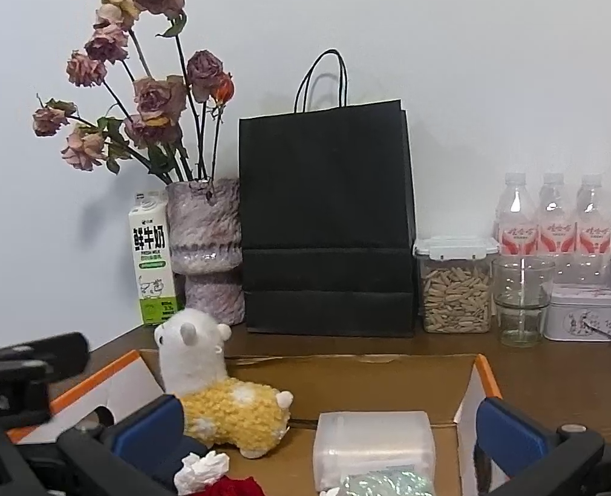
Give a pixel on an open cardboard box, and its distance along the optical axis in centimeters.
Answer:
(480, 377), 32.0 centimeters

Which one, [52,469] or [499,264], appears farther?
[499,264]

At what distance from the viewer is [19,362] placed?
135 millimetres

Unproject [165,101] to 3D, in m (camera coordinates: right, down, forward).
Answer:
(-0.196, -0.207, 0.587)

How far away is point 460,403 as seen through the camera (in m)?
0.357

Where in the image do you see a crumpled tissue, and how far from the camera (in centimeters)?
[201, 470], 26.2 centimeters

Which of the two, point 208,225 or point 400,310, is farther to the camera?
point 208,225

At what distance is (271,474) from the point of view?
32.0 cm

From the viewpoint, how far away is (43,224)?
0.976 m

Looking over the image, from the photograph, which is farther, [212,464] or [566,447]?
[212,464]

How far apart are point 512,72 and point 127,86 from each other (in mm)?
721

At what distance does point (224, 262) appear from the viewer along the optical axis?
0.700m

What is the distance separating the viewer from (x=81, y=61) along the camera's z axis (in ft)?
2.031

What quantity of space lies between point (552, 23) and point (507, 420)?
2.356 feet

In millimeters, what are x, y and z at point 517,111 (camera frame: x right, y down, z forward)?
(326, -221, 628)

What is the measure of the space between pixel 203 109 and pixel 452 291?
1.452ft

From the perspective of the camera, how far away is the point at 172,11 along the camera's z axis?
0.505 metres

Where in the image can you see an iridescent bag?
(386,495)

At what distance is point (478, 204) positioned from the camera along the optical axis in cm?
67.0

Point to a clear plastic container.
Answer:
(374, 440)

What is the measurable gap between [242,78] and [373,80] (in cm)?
23.4
